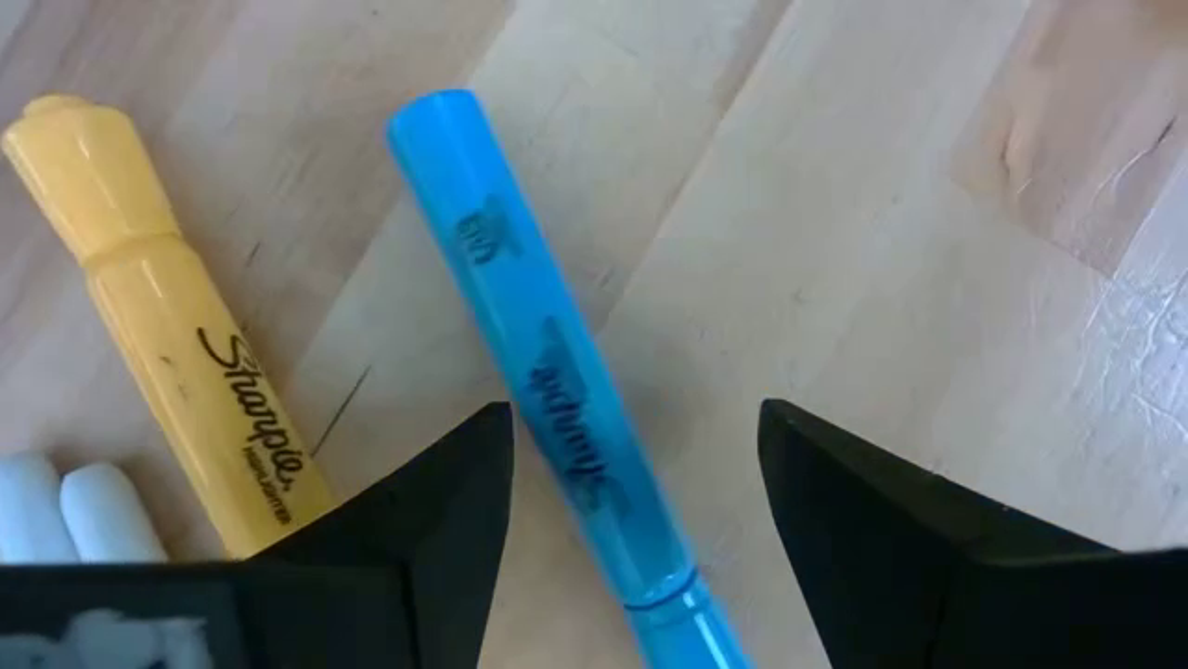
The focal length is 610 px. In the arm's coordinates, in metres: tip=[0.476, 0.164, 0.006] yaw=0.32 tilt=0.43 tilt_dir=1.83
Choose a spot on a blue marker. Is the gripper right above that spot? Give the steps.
Blue marker: at (541, 394)
Going straight down, the gripper lands at: (644, 431)
Gap right in the picture ≈ -0.019 m
Gap up in the picture ≈ 0.007 m
Picture right, in the arm's axes = (cos(yaw), sin(yaw)) = (cos(0.32), sin(0.32)) = (0.949, 0.315)
Picture up, in the arm's axes = (-sin(yaw), cos(yaw)) = (-0.315, 0.949)
Move = gap right * picture right + gap up * picture up = -0.019 * (0.949, 0.315) + 0.007 * (-0.315, 0.949) = (-0.020, 0.001) m
Target = tip + move = (0.476, 0.164) + (-0.020, 0.001) = (0.456, 0.165) m
Length of the move = sqrt((-0.020)^2 + 0.001^2) = 0.02002 m
Lined up (within 0.02 m)? 0.02002 >= 0.02, so no
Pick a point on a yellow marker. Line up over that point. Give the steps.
Yellow marker: at (182, 365)
Going straight down, the gripper lands at: (644, 431)
Gap right in the picture ≈ -0.076 m
Gap up in the picture ≈ 0.013 m
Picture right, in the arm's axes = (cos(yaw), sin(yaw)) = (cos(0.32), sin(0.32)) = (0.949, 0.315)
Picture up, in the arm's axes = (-sin(yaw), cos(yaw)) = (-0.315, 0.949)
Move = gap right * picture right + gap up * picture up = -0.076 * (0.949, 0.315) + 0.013 * (-0.315, 0.949) = (-0.076, -0.012) m
Target = tip + move = (0.476, 0.164) + (-0.076, -0.012) = (0.400, 0.152) m
Length of the move = sqrt((-0.076)^2 + (-0.012)^2) = 0.077 m
Lined up before moving (within 0.02 m)? 0.077 >= 0.02, so no
